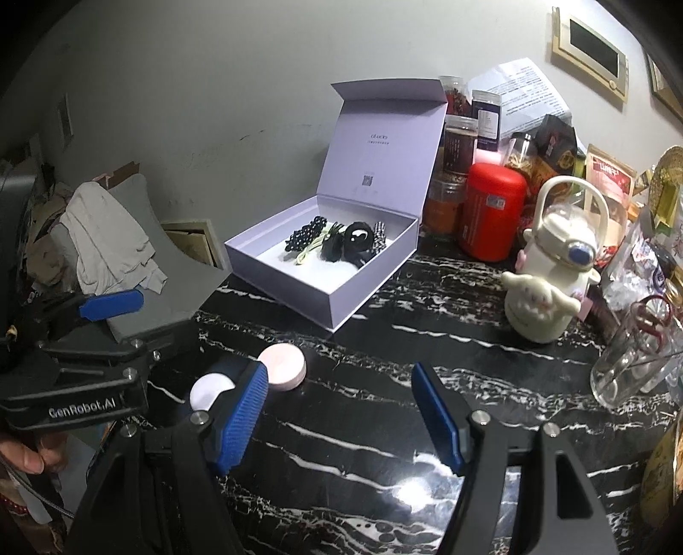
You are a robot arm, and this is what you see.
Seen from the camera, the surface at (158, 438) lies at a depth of 2.5 in.
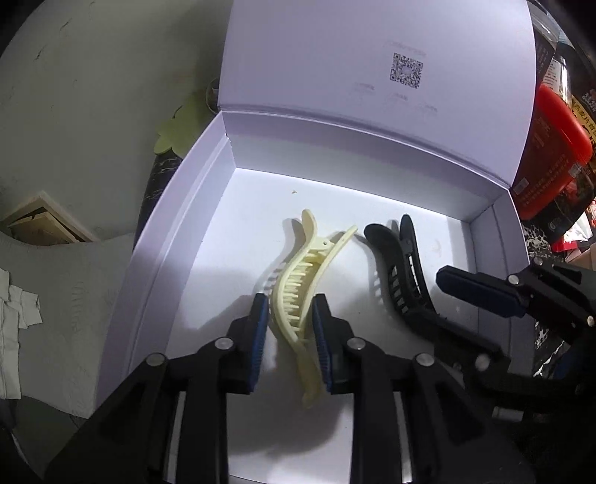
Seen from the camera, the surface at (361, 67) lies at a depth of 3.9 in.
